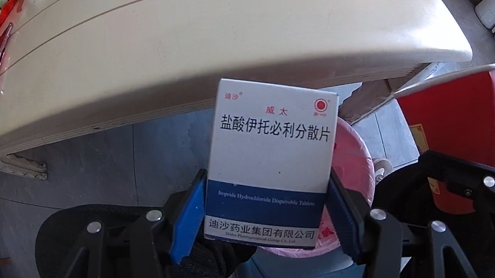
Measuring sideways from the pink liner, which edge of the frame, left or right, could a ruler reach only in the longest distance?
Left
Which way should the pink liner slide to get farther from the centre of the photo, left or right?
Right
